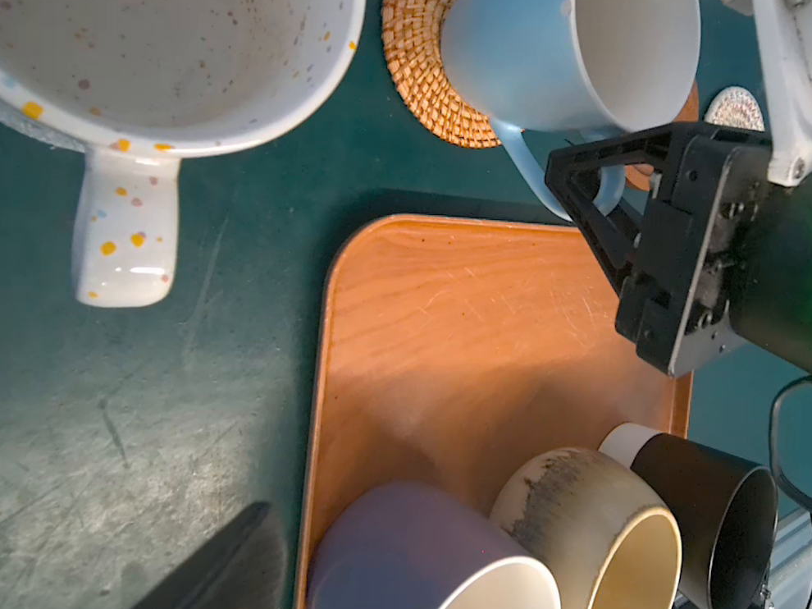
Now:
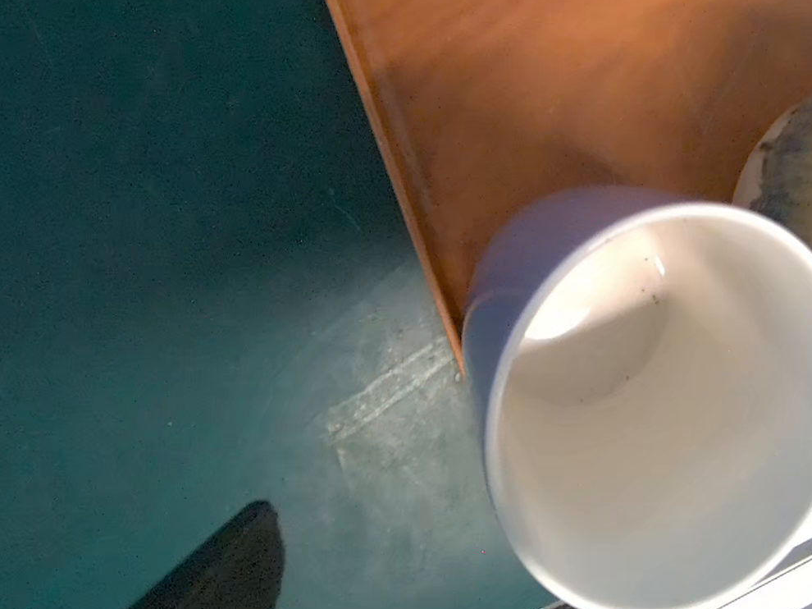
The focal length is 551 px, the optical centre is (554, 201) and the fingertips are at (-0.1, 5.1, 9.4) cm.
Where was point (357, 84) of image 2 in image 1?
[318, 372]
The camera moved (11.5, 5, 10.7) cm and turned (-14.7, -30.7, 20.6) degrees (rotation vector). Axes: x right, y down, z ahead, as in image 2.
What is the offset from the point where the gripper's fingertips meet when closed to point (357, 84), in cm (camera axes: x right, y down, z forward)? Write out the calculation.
Same point in image 1: (318, 372)
Lens distortion: small
Without the rotation = (318, 372) rotated by (14.7, 30.7, -20.6) degrees = (669, 234)
Shift in x = 669 − 357 = 312 px
Pixels from centre = 669 − 554 = 115 px
Depth = (focal length × move right − pixels from centre × move ahead) ÷ shift = (551 × 11.5 − 115 × 10.7) ÷ 312 = (6336.5 − 1230.5) ÷ 312 = 5106 ÷ 312 = 16.4 cm
Right of the camera ≈ -5.9 cm
Down from the camera ≈ -3.3 cm
From the fingertips = (right, down, depth) − fingertips = (-5.9, -3.3, 16.4) − (-0.1, 5.1, 9.4) = (-5.8, -8.4, 7.0) cm
Between the fingers? no
